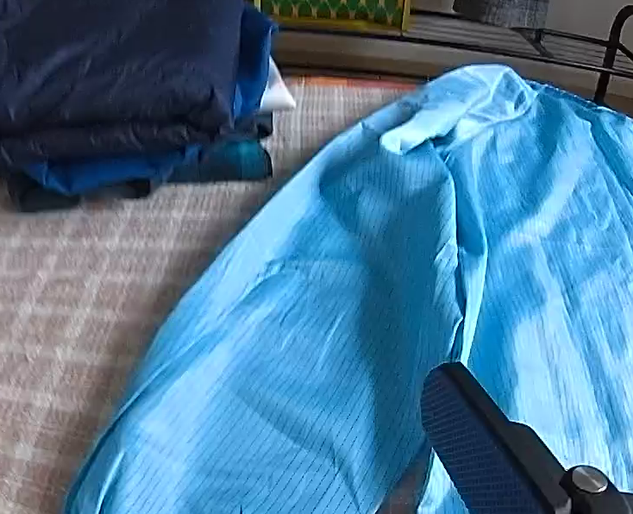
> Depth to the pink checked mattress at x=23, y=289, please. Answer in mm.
388 millimeters
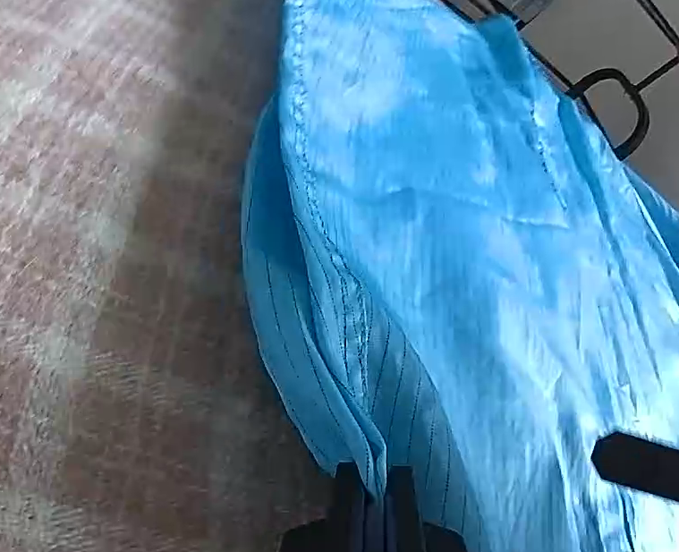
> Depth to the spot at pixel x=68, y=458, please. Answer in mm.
111 millimeters
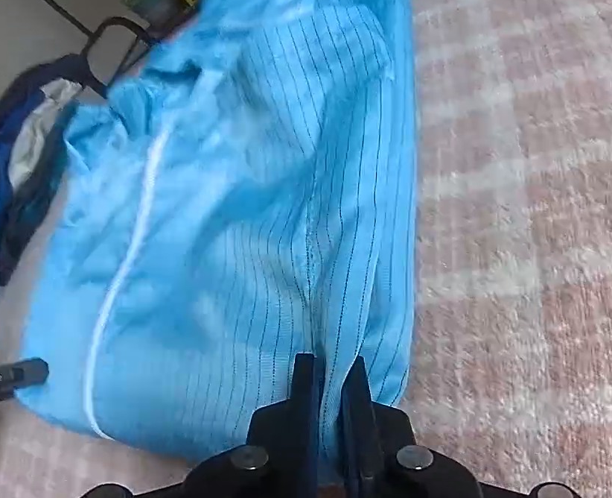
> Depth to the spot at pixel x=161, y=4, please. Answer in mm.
1044 millimeters
